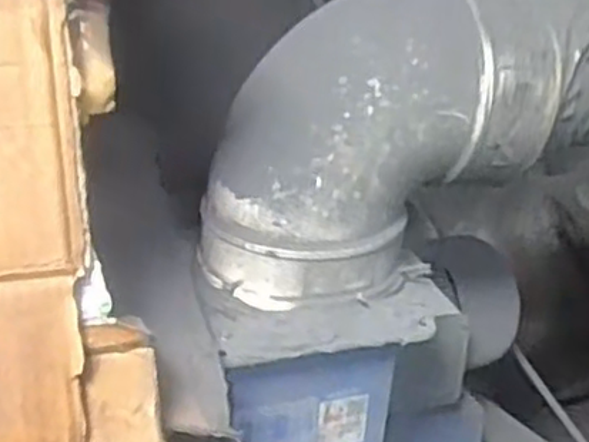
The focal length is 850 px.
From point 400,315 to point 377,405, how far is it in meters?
0.09

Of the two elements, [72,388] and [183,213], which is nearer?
[72,388]

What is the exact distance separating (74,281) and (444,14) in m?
0.34

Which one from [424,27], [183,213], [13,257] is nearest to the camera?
[13,257]

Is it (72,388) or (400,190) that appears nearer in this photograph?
(72,388)

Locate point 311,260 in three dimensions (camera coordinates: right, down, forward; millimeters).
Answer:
(12, 30, 652)

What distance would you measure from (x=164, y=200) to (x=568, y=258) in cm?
113.2

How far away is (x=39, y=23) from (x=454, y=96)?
309 mm

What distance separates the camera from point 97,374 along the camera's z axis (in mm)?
451

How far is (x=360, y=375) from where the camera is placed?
0.69 metres

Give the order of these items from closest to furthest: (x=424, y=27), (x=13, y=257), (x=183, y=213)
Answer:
(x=13, y=257)
(x=424, y=27)
(x=183, y=213)

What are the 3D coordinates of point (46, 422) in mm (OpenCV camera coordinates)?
(-130, 106, 429)

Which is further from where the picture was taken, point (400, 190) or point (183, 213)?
point (183, 213)

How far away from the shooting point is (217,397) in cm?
53.5

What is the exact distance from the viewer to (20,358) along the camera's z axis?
16.70 inches

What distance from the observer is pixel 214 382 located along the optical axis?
54.8 cm

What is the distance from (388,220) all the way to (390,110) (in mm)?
88

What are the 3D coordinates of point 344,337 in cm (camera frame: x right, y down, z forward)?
(3.6, 8.8, 65.0)

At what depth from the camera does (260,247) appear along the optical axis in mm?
646

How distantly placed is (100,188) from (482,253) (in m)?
0.50

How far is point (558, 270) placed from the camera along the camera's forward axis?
66.55 inches

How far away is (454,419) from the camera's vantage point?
0.97 meters

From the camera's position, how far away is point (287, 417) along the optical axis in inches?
27.05
